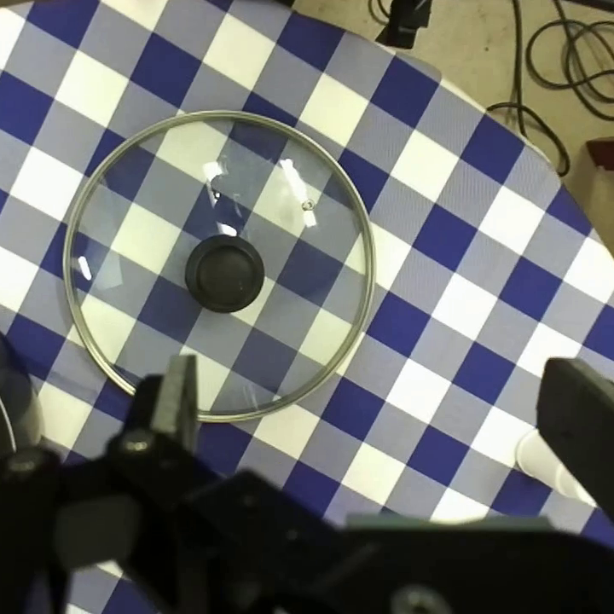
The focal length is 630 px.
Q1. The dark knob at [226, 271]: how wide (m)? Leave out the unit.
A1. 0.058

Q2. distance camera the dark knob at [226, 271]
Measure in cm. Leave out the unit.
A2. 46.1

